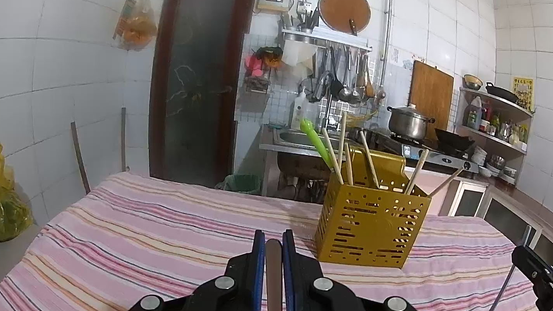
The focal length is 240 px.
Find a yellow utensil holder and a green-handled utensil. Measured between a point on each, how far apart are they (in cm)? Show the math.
Yellow utensil holder: pixel (366, 225), depth ≈ 31.8 cm
Green-handled utensil: pixel (306, 125), depth ≈ 32.3 cm
Gap in the image plane ≈ 16.4 cm
Depth gap = 32.3 − 31.8 = 0.5 cm
Total distance = √(gap in the image plane² + depth gap²) = √(16.4² + 0.5²) = 16.4 cm
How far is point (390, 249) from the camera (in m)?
0.330
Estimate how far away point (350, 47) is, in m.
1.343
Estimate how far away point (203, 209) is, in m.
0.423
